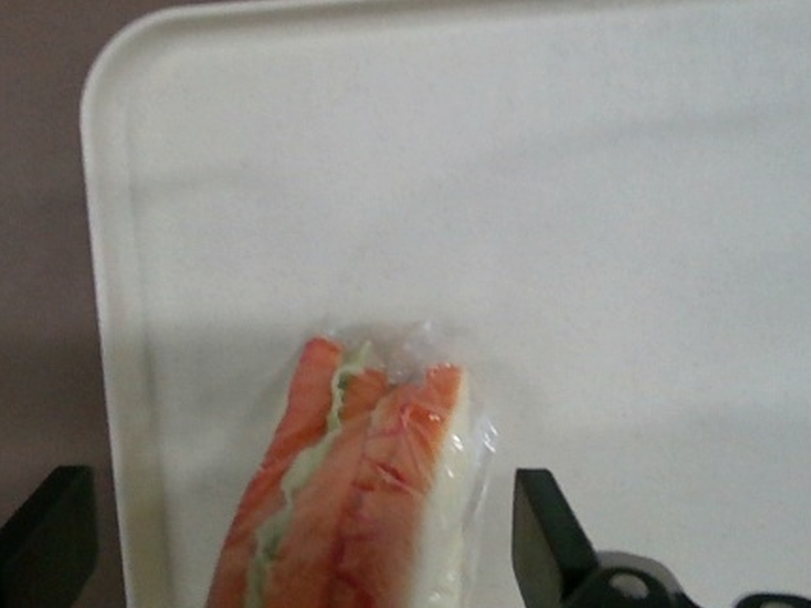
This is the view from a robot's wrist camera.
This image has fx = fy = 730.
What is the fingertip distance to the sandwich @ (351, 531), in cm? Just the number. 1.5
